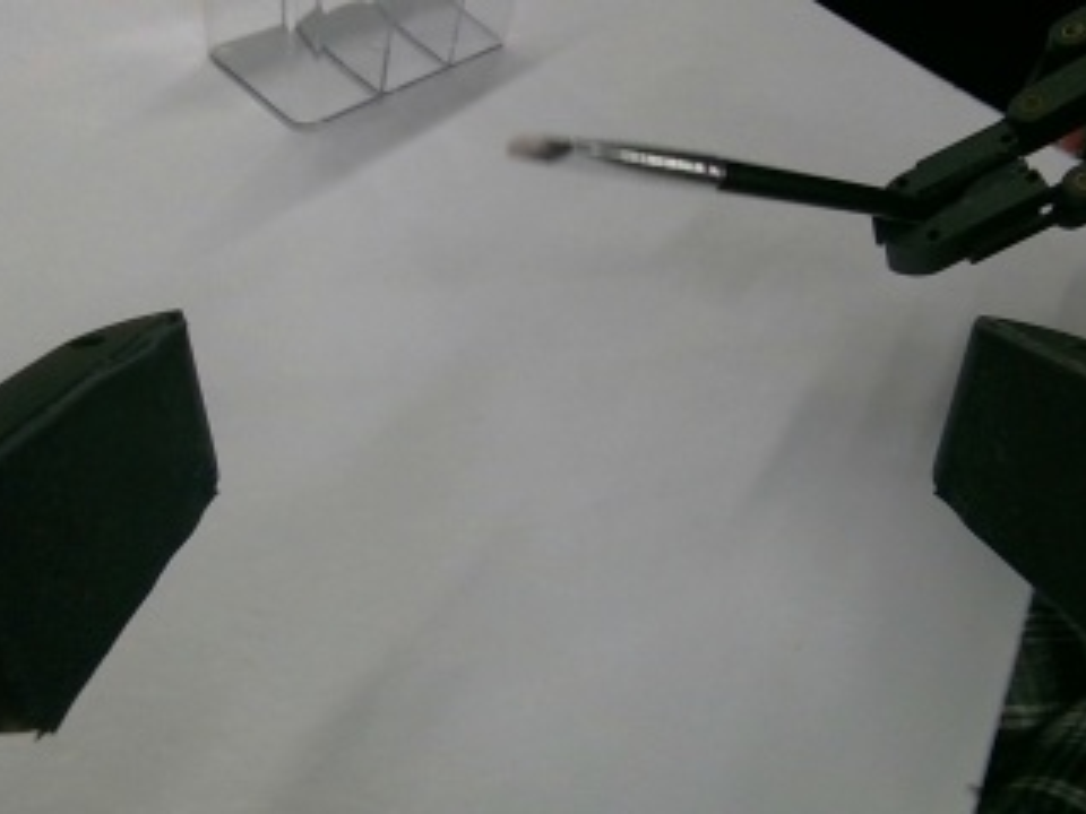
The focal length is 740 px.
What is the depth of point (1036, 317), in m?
0.353
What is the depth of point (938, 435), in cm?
29.0
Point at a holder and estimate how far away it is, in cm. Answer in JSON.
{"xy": [320, 55], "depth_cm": 30.0}
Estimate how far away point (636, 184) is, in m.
0.324
